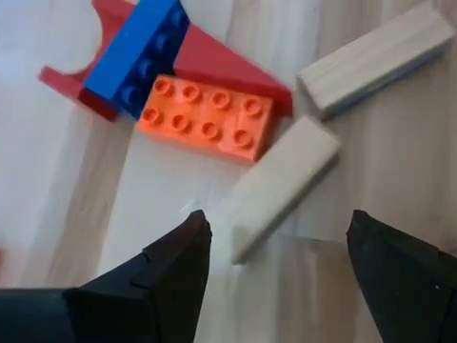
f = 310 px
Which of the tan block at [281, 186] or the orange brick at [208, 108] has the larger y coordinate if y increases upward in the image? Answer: the orange brick
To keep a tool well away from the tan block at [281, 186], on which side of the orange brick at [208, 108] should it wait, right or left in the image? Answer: left
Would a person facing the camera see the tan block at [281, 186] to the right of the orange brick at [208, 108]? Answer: no
